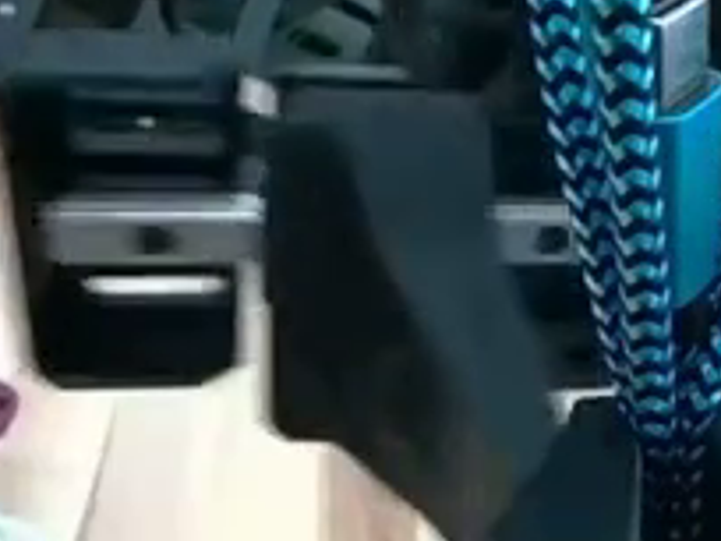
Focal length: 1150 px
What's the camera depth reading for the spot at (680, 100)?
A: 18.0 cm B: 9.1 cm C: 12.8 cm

B

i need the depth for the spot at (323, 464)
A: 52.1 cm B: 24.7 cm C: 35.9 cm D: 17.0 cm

A

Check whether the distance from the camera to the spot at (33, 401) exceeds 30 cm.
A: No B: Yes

B

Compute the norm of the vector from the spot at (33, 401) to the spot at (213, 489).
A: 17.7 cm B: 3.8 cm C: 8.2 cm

C

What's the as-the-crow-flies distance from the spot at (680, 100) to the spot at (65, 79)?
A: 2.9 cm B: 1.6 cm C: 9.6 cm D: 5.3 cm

C

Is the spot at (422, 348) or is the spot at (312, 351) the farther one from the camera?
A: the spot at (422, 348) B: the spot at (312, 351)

B

